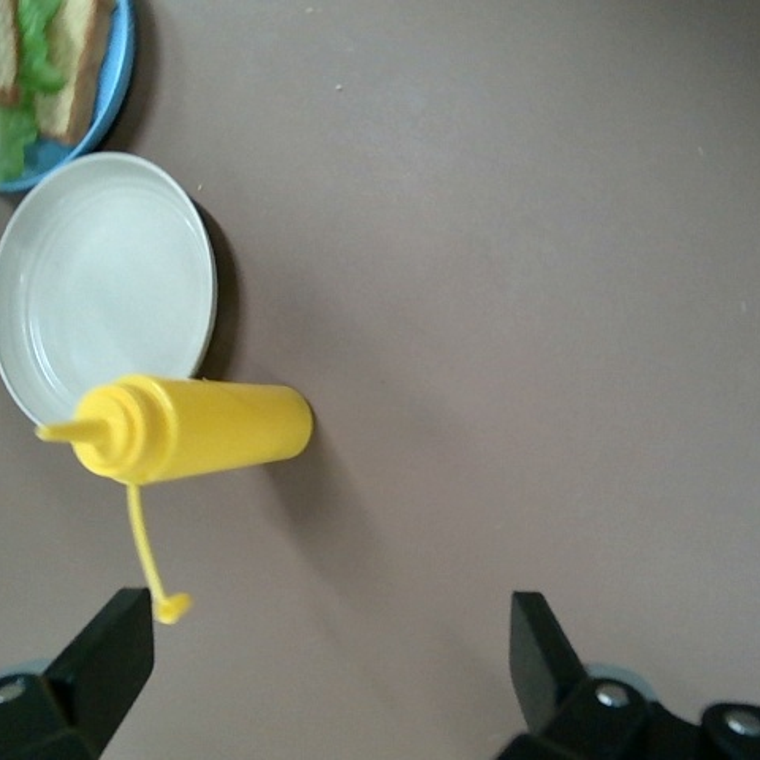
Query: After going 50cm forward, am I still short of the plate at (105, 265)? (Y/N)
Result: N
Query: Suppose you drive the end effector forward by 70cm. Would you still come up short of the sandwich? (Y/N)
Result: N
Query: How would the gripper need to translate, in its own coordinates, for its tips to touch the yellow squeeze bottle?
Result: 8.4cm left, 3.0cm up and 8.8cm forward.
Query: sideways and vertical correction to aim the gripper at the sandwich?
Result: Slide 23.6cm left and 25.0cm up.
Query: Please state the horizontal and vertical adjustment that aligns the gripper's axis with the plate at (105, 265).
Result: Shift 17.8cm left and 11.1cm up.
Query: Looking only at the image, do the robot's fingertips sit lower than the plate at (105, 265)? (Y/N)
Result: Y.
